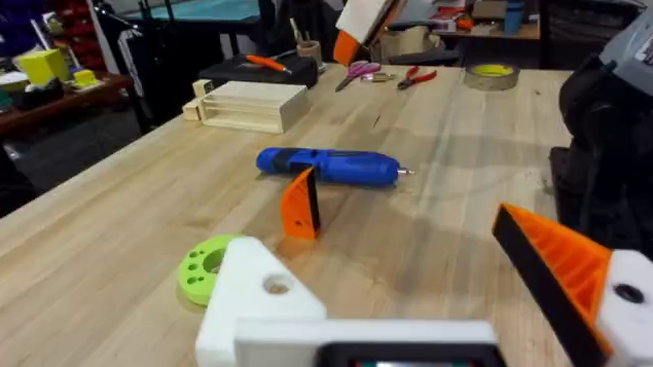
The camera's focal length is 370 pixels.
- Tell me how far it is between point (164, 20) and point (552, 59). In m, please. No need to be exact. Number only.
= 1.94
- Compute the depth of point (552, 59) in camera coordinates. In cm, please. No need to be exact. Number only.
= 142
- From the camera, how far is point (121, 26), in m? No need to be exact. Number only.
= 2.25
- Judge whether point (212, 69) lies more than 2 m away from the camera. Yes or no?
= No.
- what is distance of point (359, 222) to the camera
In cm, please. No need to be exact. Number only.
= 45
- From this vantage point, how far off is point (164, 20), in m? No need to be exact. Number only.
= 2.09
